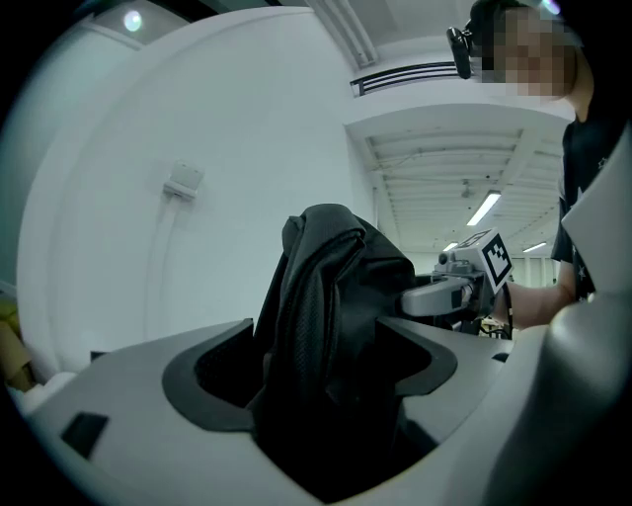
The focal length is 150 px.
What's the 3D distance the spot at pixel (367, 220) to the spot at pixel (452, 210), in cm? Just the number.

228.8

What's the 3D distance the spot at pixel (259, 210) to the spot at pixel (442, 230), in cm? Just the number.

463.3

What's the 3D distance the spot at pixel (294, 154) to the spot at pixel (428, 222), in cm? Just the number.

380.8

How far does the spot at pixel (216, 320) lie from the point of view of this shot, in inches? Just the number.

14.3

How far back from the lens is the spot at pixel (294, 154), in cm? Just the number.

63.1

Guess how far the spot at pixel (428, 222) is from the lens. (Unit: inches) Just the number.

124.2

